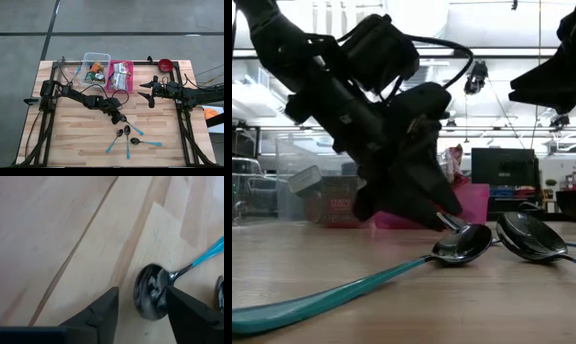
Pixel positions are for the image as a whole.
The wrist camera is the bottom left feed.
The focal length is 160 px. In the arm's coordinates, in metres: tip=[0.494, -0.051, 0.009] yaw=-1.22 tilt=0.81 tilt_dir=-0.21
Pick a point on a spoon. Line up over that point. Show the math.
Spoon: at (154, 293)
Where the gripper would land: (143, 292)
Offset right in the image: about 0.008 m
Offset up in the image: about 0.000 m
Image right, in the arm's axes = (cos(yaw), sin(yaw)) = (cos(-1.22), sin(-1.22)) = (0.344, -0.939)
Image up, in the arm's axes = (-sin(yaw), cos(yaw)) = (0.939, 0.344)
Move = offset right * image right + offset up * image up = 0.008 * (0.344, -0.939) + 0.000 * (0.939, 0.344) = (0.003, -0.008) m
Goal = tip + move = (0.494, -0.051) + (0.003, -0.008) = (0.497, -0.059) m
Distance to move = sqrt(0.003^2 + (-0.008)^2) = 0.009 m
Lined up to begin with (within 0.02 m)? 0.009 < 0.02, so yes
